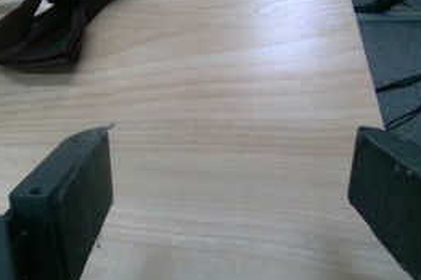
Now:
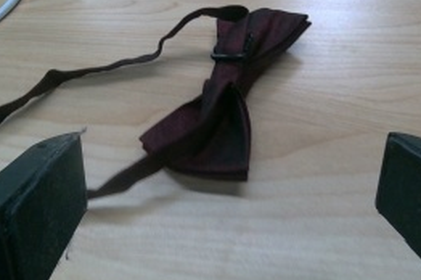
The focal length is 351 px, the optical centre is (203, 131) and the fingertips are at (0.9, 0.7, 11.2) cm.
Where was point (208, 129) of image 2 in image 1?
[43, 29]
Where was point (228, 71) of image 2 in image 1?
out of view
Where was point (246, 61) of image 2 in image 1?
out of view
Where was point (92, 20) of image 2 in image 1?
out of view
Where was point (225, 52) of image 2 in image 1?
out of view
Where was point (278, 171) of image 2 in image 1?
[110, 63]
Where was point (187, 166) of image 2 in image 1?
[14, 58]
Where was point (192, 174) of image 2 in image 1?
[19, 67]
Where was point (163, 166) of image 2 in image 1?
out of view
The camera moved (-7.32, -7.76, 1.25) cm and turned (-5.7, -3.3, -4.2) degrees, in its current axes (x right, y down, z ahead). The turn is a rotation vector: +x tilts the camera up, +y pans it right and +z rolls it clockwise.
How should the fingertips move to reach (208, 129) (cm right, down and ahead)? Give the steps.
In image 1: (43, 29)
Lens distortion: small
With the camera's turn undone = (43, 29) rotated by (5.7, 3.3, 4.2) degrees = (71, -18)
Disparity in y = -18 - 129 = -147 px
Pixels from centre = -18 - 131 = -149 px
Depth = (focal length * move down - pixels from centre * move ahead) / disparity = (351 * (-7.76) - (-149) * 1.25) / (-147) = (-2723.76 - (-186.25)) / (-147) = -2537.51 / (-147) = 17.3 cm
Right of the camera = (x - centre x) * depth / focal length = (208 - 203) * 17.3 / 351 = 0.2 cm
Down from the camera = (y - centre y) * depth / focal length = (129 - 131) * 17.3 / 351 = -0.1 cm
From the fingertips = (right, down, depth) - fingertips = (0.2, -0.1, 17.3) - (0.9, 0.7, 11.2) = (-0.7, -0.8, 6.1) cm
Would the fingertips close on that exact spot? no
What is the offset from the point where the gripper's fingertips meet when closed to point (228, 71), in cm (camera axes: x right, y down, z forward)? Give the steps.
In image 1: out of view, so can't triangulate
Depth by eye: about 17.6 cm
Right of the camera = (x - centre x) * depth / focal length = (228 - 203) * 17.6 / 351 = 1.3 cm
Down from the camera = (y - centre y) * depth / focal length = (71 - 131) * 17.6 / 351 = -3.0 cm
From the fingertips = (right, down, depth) - fingertips = (1.3, -3.0, 17.6) - (0.9, 0.7, 11.2) = (0.4, -3.7, 6.4) cm
Would the fingertips close on that exact spot? no
